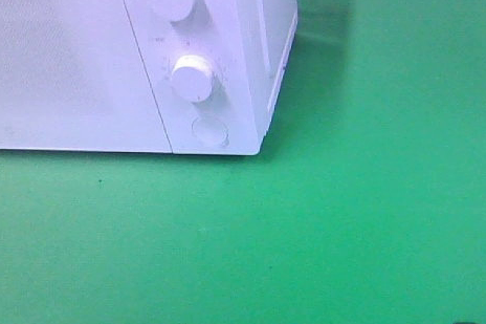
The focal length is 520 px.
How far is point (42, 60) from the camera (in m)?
0.48
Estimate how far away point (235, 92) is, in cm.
47.3
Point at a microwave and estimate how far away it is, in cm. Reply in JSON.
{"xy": [86, 73], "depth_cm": 48.3}
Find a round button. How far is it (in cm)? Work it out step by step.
Pixel: (194, 73)
Edges: (192, 56), (192, 102)
Span in pixels = 102 - 56 = 46 px
True span ≈ 3.9 cm
Distance = focal length × true span / span in pixels = 520 × 3.9 / 46 = 44.1 cm
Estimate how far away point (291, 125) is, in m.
0.58
